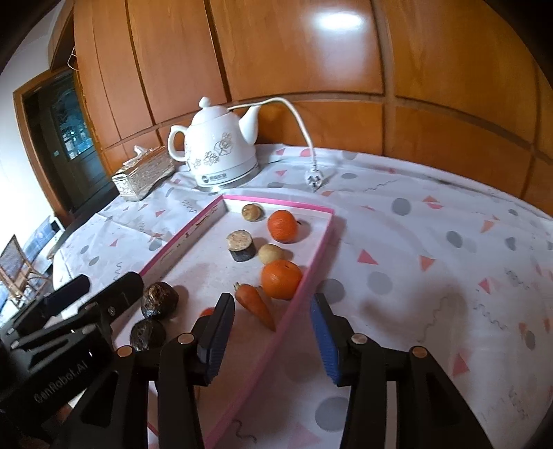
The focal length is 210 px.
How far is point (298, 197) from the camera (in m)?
0.31
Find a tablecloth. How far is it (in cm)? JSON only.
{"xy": [432, 242], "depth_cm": 23.1}
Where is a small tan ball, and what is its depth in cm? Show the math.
Pixel: (271, 253)
Edges: (258, 256), (283, 249)
Apparent size = √((283 − 258)² + (256 − 249)²) = 26 px
True size ≈ 2.9 cm
Depth = focal length × true size / apparent size = 210 × 2.9 / 26 = 23.4 cm
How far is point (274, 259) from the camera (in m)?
0.23
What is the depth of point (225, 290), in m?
0.23
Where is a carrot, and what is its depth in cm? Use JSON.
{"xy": [255, 306], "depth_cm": 18.7}
